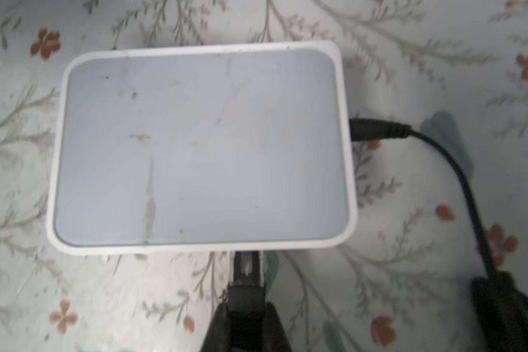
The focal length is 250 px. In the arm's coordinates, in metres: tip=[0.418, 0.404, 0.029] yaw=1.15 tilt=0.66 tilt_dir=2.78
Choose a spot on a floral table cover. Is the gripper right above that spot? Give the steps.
Floral table cover: at (475, 46)
Going straight down, the gripper lands at: (243, 316)
Error right in the picture ≈ 0.112 m
Error up in the picture ≈ 0.112 m
Picture right, in the arm's axes = (cos(yaw), sin(yaw)) = (cos(1.15), sin(1.15)) = (0.408, 0.913)
Picture up, in the arm's axes = (-sin(yaw), cos(yaw)) = (-0.913, 0.408)
Move = error right * picture right + error up * picture up = 0.112 * (0.408, 0.913) + 0.112 * (-0.913, 0.408) = (-0.057, 0.148) m
Goal = tip + move = (0.418, 0.404) + (-0.057, 0.148) = (0.361, 0.552) m
Distance to move = sqrt((-0.057)^2 + 0.148^2) = 0.159 m
Lined up (within 0.02 m)? 0.159 >= 0.02, so no
